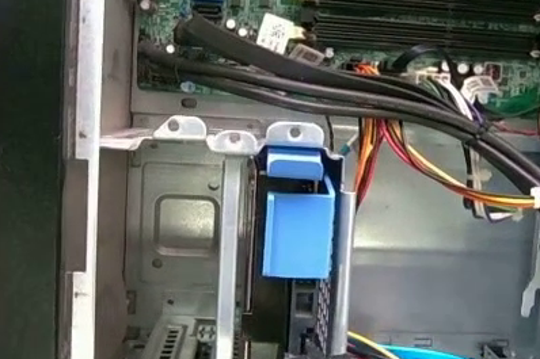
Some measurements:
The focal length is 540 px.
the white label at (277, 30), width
It measures about 1.4 cm.
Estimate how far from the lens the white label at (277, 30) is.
22.9 cm.
